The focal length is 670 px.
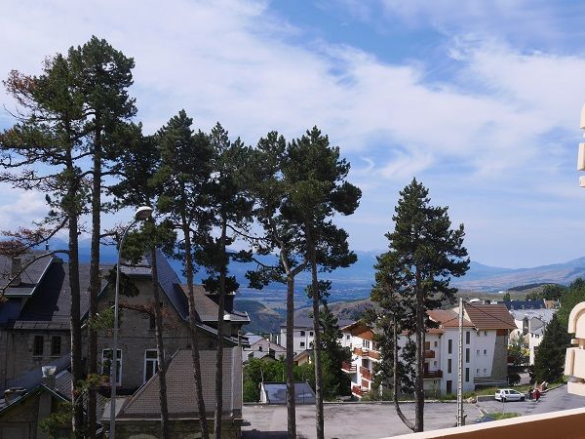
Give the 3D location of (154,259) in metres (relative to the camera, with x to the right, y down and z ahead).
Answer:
(-5.51, 1.62, 27.25)

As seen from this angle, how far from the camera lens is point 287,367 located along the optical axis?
29905mm

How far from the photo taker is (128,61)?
22.9 metres

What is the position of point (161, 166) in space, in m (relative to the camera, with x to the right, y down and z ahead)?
(-4.68, -1.90, 24.32)

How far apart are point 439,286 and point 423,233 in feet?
10.0

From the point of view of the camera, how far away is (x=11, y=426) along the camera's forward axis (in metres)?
25.3

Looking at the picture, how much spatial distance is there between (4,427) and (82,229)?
9273 mm

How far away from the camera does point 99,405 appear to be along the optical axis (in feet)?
90.6

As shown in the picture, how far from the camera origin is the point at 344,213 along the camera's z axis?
29963mm

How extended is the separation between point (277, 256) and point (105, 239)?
10.1m

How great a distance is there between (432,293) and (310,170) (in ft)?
39.0

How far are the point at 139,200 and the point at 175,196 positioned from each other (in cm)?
258

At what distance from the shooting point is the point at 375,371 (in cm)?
5243

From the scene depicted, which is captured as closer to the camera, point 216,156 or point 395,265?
point 216,156

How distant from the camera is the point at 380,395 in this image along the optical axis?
176 feet

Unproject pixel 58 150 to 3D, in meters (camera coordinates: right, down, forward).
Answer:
(-6.92, -2.04, 20.38)

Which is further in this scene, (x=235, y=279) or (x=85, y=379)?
(x=235, y=279)

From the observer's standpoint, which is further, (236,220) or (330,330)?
(330,330)

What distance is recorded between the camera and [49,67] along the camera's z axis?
2111 cm

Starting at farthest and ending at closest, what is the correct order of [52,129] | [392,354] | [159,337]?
1. [392,354]
2. [159,337]
3. [52,129]

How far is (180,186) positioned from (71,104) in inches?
267

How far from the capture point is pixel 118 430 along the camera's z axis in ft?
87.5

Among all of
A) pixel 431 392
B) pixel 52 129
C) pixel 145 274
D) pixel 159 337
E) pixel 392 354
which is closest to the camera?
pixel 52 129
